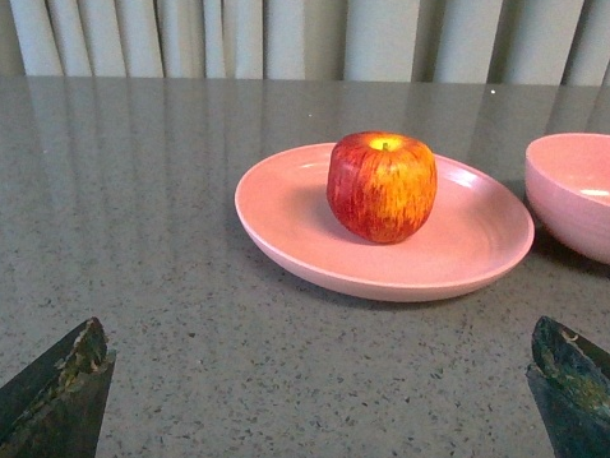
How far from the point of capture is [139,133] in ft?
1.687

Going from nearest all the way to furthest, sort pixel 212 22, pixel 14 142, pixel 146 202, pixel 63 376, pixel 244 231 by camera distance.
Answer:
pixel 63 376 < pixel 244 231 < pixel 146 202 < pixel 14 142 < pixel 212 22

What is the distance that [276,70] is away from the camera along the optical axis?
72.4 cm

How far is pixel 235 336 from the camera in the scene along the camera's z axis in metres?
0.260

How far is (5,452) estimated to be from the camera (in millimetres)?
64

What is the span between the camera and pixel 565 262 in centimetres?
34.3

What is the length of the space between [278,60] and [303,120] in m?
0.184

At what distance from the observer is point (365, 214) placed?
308mm

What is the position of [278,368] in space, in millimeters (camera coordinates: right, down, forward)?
(-13, 66, 243)

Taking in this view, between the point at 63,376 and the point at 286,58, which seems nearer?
the point at 63,376

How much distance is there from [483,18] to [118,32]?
494 millimetres

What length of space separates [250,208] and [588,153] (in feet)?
0.867

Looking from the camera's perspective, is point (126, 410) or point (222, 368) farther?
point (222, 368)

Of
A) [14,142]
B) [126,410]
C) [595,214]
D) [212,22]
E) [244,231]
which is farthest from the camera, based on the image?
[212,22]

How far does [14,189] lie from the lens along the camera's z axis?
0.390 meters

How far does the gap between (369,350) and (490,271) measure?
7.7 centimetres

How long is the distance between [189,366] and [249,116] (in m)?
0.388

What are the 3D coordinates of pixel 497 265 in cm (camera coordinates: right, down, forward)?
(10.7, 2.1, 29.4)

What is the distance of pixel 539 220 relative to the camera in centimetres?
35.2

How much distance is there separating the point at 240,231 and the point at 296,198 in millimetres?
55

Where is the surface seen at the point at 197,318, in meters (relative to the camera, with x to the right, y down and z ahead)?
(-0.058, 0.048, 0.270)

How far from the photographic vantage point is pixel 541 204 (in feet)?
1.106

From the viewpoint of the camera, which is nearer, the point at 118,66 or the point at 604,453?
the point at 604,453
